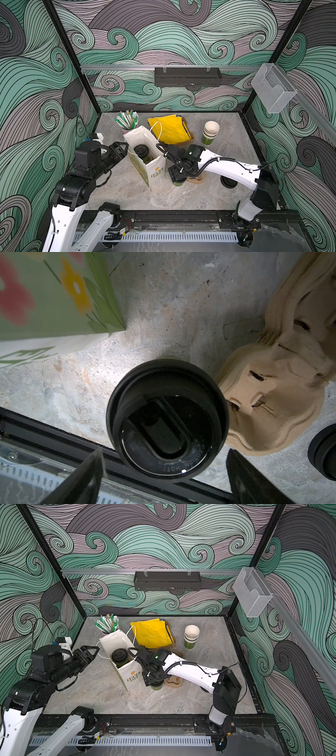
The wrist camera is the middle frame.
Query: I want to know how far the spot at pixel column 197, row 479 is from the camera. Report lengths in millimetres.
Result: 265 mm.
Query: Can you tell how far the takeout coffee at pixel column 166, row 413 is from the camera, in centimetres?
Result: 8.9 cm.
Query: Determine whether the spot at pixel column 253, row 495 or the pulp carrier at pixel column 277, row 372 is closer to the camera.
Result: The spot at pixel column 253, row 495.
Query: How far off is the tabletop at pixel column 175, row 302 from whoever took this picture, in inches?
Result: 7.2 in.
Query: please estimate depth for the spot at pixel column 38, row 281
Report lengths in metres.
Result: 0.062 m.
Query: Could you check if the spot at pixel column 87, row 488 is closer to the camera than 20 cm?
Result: Yes.
